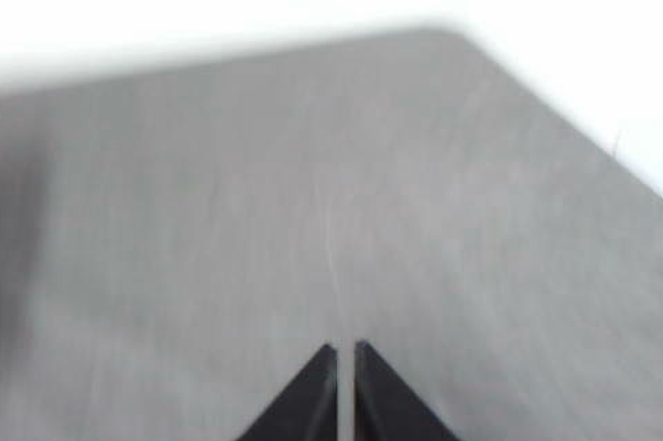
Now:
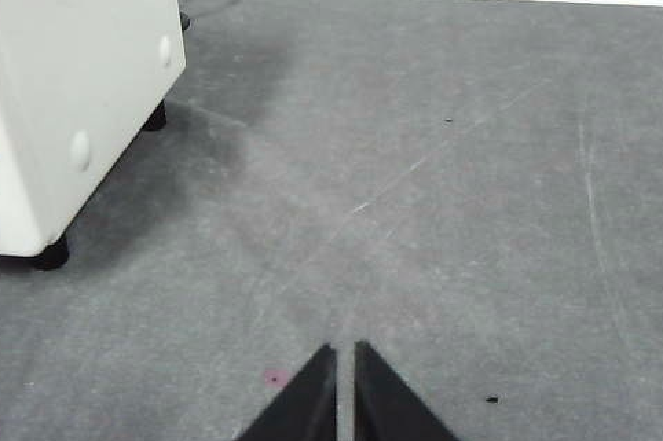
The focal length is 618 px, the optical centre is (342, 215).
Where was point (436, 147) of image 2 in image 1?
[203, 249]
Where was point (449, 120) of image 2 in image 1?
[208, 215]
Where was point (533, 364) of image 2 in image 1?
hidden
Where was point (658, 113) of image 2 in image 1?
[370, 162]
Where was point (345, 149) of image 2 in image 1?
[124, 274]
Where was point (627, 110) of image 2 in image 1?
[347, 165]
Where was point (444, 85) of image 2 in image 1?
[199, 176]
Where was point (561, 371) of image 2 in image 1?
hidden
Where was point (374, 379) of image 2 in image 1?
on the gripper
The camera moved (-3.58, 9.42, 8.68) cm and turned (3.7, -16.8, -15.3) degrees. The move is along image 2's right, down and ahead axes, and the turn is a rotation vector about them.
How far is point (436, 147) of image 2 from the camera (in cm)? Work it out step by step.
Same point in image 1: (203, 249)
Lens distortion: small
Without the rotation = (203, 249) rotated by (-3.7, 16.8, 15.3) degrees = (375, 274)
Parallax in y = 274 - 147 = 127 px
Pixels from centre = 274 - 215 = 59 px
Depth = (focal length * move down - pixels from centre * move ahead) / parallax = (618 * 9.42 - 59 * 8.68) / 127 = (5821.56 - 512.12) / 127 = 5309.44 / 127 = 41.8 cm
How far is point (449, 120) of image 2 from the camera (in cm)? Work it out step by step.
Same point in image 1: (208, 215)
Lens distortion: small
Without the rotation = (208, 215) rotated by (-3.7, 16.8, 15.3) degrees = (389, 244)
Parallax in y = 244 - 120 = 124 px
Pixels from centre = 244 - 215 = 29 px
Depth = (focal length * move down - pixels from centre * move ahead) / parallax = (618 * 9.42 - 29 * 8.68) / 124 = (5821.56 - 251.72) / 124 = 5569.84 / 124 = 44.9 cm
